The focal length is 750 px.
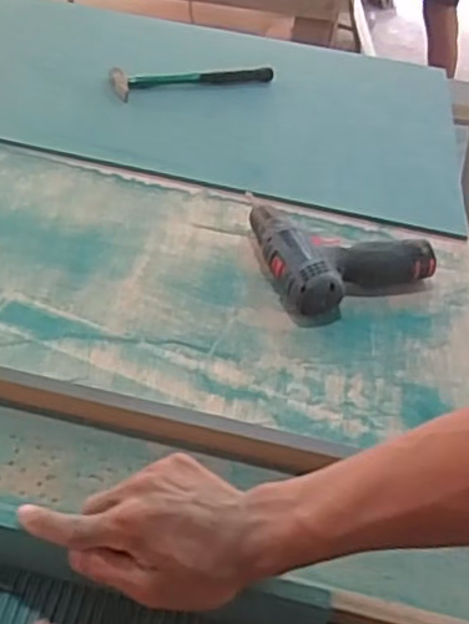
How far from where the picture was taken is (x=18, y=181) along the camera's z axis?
940 millimetres

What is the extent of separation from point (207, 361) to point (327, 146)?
1.540 feet

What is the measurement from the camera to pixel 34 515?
0.534m

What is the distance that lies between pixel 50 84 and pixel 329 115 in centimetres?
44.1

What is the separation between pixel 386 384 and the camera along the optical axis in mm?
770

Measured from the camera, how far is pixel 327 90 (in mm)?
1207

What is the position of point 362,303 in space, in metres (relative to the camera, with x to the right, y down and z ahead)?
(0.140, -0.013, 0.851)

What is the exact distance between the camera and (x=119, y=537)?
0.508 meters

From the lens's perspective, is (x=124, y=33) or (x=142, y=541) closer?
(x=142, y=541)

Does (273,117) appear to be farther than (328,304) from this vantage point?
Yes

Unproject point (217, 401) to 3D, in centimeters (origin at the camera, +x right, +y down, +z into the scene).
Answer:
(-1.7, 8.1, 72.5)

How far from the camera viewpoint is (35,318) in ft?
2.507

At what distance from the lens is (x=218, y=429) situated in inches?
25.65

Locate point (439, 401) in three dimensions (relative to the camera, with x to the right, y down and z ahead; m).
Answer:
(0.194, 0.081, 0.761)

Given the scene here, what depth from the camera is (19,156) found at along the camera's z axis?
3.214 ft

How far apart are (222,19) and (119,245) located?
4.721ft

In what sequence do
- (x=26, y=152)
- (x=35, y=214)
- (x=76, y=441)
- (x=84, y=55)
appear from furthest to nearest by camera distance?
(x=84, y=55) → (x=26, y=152) → (x=35, y=214) → (x=76, y=441)

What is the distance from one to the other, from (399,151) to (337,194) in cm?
17.5

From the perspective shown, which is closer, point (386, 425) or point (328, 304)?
point (386, 425)

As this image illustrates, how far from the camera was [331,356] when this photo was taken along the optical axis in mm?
789

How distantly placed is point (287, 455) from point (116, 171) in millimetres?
485

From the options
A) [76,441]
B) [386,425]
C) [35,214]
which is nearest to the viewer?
[76,441]

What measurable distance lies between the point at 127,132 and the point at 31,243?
275mm
